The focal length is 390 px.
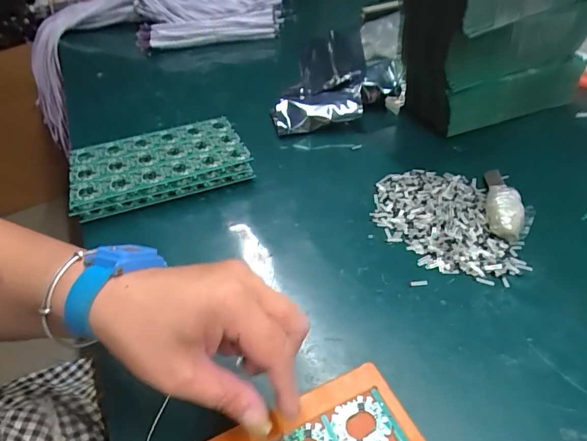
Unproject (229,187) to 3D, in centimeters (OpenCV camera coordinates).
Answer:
(-7.6, -3.9, 46.5)

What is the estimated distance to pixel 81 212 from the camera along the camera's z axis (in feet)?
1.385

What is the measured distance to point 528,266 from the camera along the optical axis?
357 mm

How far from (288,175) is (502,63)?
0.306 metres

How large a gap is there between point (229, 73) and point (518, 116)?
1.613ft

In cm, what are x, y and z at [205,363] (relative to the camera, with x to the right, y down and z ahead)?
(-4.7, 7.7, 21.1)

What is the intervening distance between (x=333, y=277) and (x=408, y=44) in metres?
0.317

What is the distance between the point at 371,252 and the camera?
0.383 m

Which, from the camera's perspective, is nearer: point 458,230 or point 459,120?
point 458,230

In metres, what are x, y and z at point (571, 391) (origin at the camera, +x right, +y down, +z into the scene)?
(0.194, 0.119, 0.273)

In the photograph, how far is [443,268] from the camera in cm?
36.1

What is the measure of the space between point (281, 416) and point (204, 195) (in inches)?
10.65

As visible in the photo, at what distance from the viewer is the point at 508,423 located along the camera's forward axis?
0.261 meters

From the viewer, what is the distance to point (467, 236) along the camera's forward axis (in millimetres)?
380

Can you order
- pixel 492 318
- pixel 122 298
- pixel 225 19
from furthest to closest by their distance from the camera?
pixel 225 19 > pixel 492 318 > pixel 122 298

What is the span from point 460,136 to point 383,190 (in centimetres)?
17.2

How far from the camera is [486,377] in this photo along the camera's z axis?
0.934 feet

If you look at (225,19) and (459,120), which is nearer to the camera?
(459,120)

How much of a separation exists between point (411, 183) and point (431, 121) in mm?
159

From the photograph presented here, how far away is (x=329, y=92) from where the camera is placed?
1.885ft

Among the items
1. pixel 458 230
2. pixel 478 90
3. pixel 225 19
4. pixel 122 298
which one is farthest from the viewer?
pixel 225 19

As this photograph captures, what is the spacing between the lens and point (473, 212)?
0.403 m

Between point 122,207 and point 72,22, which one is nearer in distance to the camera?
point 122,207
